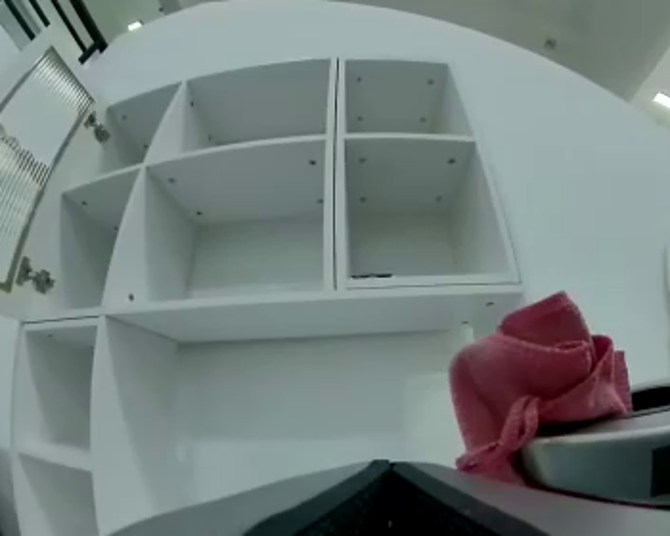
1. Give the 3D distance separating the spot at pixel (425, 129) and the spot at pixel (406, 253). Tell me briefly.
Straight line: 411 mm.
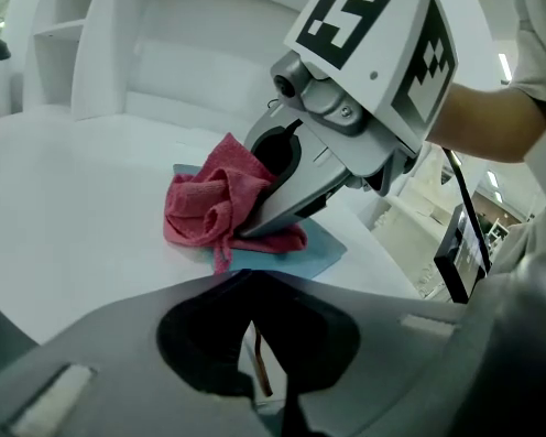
2. Give the 3D distance separating the spot at pixel (213, 113) and the spot at pixel (197, 90). Tell me briefly.
Straight line: 100 mm.
